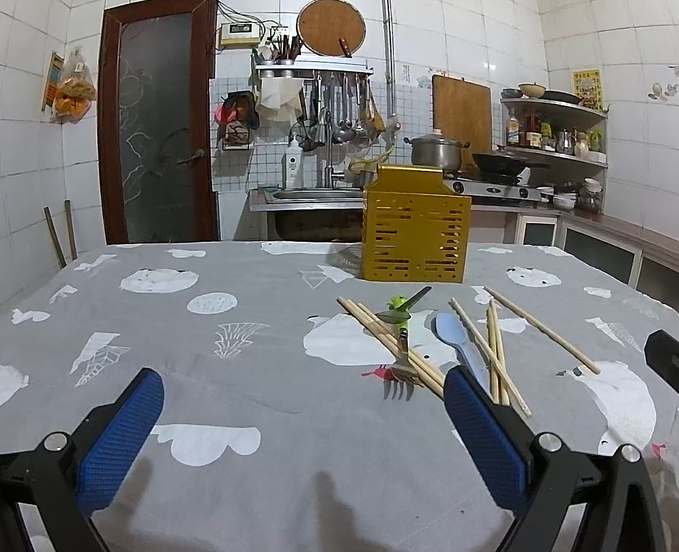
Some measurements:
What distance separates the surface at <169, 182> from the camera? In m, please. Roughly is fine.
Roughly 1.55 m from the viewpoint.
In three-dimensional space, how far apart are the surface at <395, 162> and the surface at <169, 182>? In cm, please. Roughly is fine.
That's roughly 121 cm.
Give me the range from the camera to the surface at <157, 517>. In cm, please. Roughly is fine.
Depth: 13 cm.
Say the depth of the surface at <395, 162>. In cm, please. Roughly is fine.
Estimated at 177 cm.
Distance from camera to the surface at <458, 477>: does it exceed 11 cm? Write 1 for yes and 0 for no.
1
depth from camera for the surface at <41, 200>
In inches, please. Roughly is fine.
The surface at <41, 200> sits about 45 in away.
